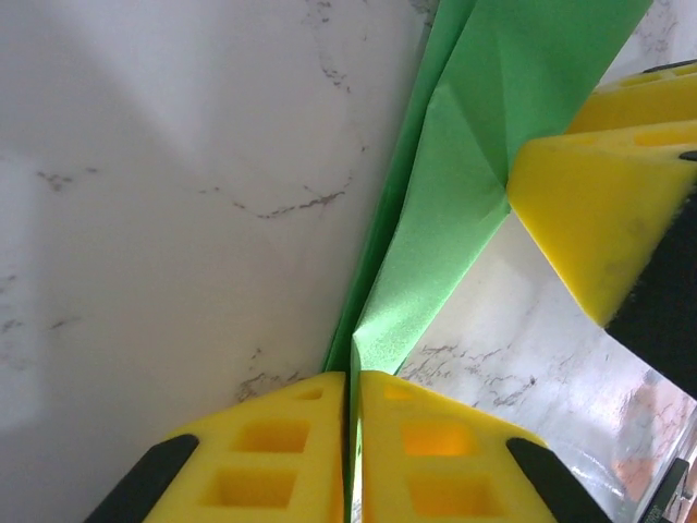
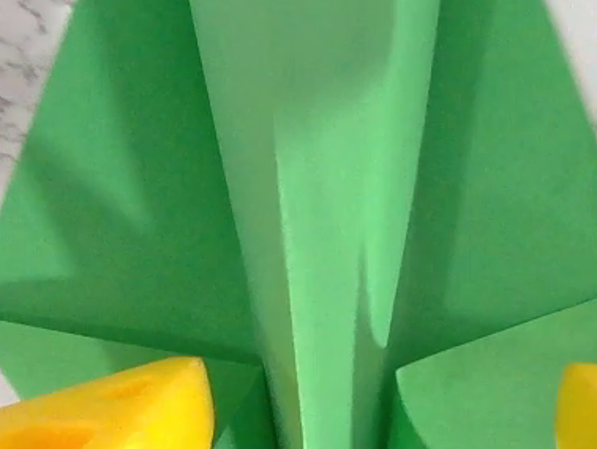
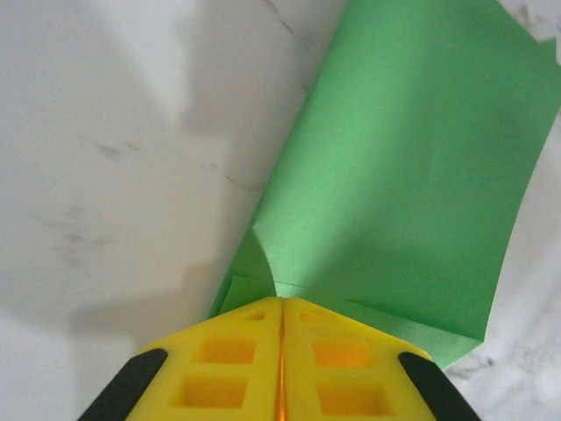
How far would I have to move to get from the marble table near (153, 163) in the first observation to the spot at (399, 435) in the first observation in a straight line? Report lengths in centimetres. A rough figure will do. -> 5
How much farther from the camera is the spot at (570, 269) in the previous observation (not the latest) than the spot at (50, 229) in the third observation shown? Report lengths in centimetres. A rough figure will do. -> 5
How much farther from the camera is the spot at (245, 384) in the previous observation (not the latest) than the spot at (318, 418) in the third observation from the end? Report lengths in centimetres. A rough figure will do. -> 5
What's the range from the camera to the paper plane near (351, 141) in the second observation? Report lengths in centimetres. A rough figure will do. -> 10
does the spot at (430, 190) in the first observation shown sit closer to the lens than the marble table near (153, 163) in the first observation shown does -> Nope
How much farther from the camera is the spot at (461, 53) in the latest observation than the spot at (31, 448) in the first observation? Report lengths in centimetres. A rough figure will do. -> 4
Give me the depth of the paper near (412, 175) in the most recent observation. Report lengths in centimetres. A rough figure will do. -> 10
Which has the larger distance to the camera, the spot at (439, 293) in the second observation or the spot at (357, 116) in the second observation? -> spot at (439, 293) in the second observation
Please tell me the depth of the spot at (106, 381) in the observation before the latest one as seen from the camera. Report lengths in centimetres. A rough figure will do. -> 9
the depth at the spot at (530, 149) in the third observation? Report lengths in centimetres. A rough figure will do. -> 12
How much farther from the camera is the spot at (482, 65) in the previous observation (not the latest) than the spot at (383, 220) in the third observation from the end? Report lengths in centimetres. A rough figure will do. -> 4
